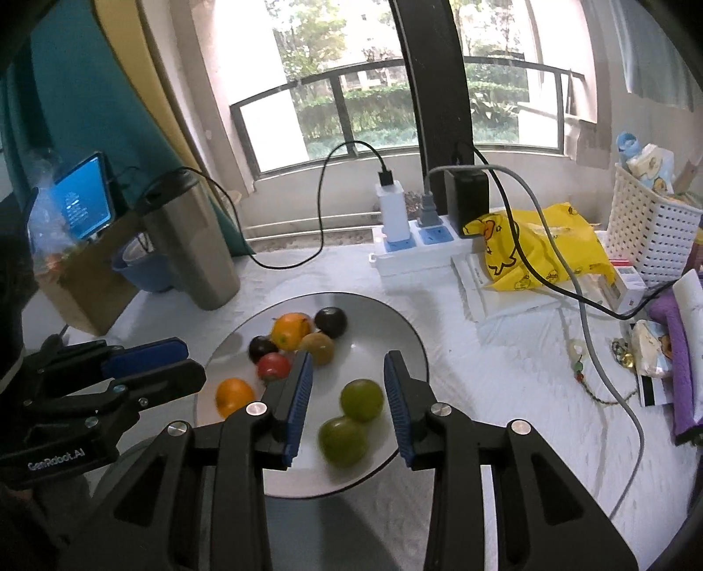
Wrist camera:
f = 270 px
green fruits visible: Yes.
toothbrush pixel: No toothbrush in view.
far object pixel [141, 325] vs the yellow bag: pixel [141, 325]
pixel [210, 382] range from camera (metres): 0.194
pixel of the dark fruit: [331, 321]
pixel of the power strip: [413, 246]
